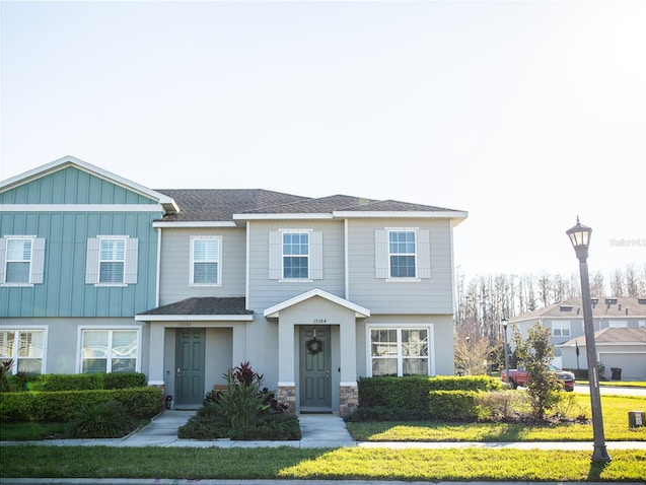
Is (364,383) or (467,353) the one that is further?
(467,353)

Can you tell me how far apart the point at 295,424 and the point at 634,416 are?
8117 mm

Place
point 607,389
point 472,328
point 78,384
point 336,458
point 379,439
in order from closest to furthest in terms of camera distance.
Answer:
point 336,458 < point 379,439 < point 78,384 < point 607,389 < point 472,328

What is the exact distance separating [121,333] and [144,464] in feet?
28.9

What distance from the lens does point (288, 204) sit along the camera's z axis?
1975 centimetres

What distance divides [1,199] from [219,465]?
13018 mm

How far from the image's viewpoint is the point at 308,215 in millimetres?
18532

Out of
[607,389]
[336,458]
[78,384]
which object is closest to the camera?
[336,458]

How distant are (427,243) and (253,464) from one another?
32.6 feet

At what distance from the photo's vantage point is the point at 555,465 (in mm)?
10450

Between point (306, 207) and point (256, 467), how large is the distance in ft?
33.4

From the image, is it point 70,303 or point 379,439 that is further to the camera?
point 70,303

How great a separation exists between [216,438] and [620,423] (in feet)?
33.2

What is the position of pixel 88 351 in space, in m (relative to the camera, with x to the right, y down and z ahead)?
(-7.16, 3.33, 18.51)

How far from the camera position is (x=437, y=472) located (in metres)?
10.1

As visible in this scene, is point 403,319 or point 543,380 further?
point 403,319

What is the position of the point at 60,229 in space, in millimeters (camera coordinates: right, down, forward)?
(-8147, -393, 18788)

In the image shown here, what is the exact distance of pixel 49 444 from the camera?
1260 centimetres

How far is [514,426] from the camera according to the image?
14668 millimetres

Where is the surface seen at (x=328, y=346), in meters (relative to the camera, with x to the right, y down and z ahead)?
(0.15, 3.14, 18.30)

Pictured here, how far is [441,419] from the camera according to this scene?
15.9 m

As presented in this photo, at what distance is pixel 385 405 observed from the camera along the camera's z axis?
16.9 m

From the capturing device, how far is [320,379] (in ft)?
59.3
